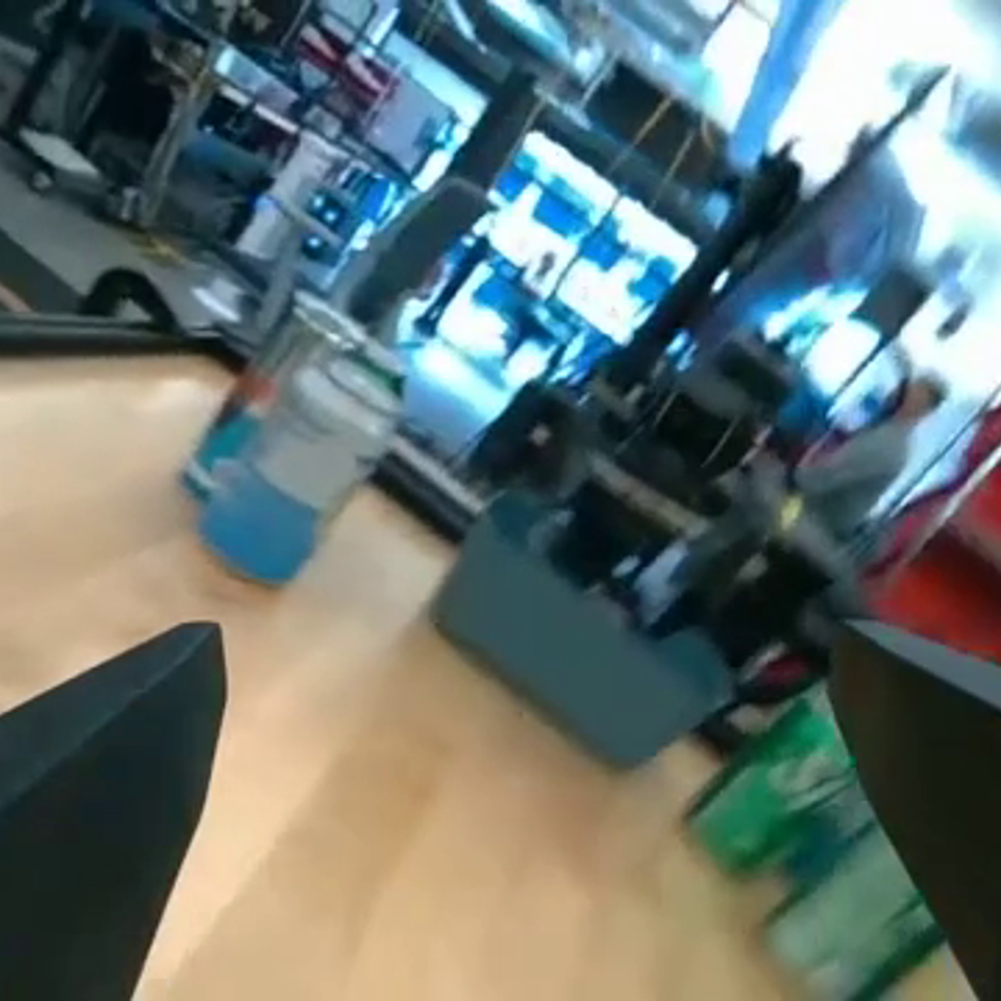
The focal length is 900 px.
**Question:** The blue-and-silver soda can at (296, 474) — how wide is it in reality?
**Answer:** approx. 6.1 cm

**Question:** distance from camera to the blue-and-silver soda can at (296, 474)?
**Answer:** approx. 47.9 cm

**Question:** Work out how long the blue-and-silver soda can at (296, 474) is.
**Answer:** approx. 15.8 cm

